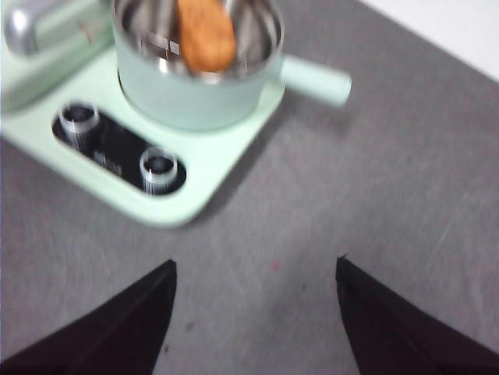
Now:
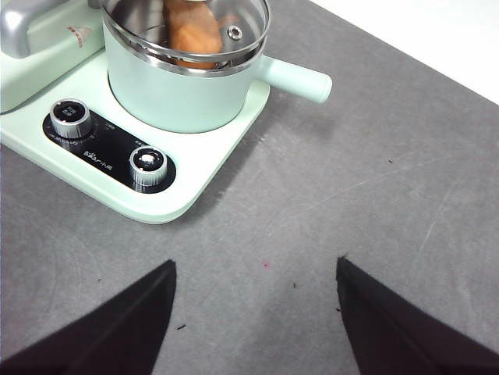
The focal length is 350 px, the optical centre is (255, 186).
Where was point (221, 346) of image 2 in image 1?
[228, 348]
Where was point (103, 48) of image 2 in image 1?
[113, 43]
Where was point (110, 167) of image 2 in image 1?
[119, 167]
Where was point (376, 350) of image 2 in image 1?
on the gripper
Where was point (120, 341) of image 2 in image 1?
on the gripper
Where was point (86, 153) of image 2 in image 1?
[95, 153]
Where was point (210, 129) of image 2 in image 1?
[223, 126]
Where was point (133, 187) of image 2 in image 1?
[143, 188]
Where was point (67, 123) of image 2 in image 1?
[75, 122]
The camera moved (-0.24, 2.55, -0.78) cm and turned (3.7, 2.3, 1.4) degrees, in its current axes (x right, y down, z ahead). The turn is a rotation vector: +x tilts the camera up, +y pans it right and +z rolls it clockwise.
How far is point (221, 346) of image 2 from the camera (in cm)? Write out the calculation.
In image 1: (228, 348)
Lens distortion: small
With the camera's turn undone = (228, 348) rotated by (-3.7, -2.3, -1.4) degrees = (217, 378)
Shift in y = 378 - 346 = 32 px
Pixels from centre = 378 - 186 = 192 px
Depth = (focal length · move down - pixels from centre · move ahead) / shift = (350 · 2.55 - 192 · (-0.78)) / 32 = (892.5 - (-149.76)) / 32 = 1042.26 / 32 = 32.6 cm
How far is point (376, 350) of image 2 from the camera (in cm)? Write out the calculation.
In image 1: it moves with the camera, so can't triangulate
Depth ≈ 9.0 cm
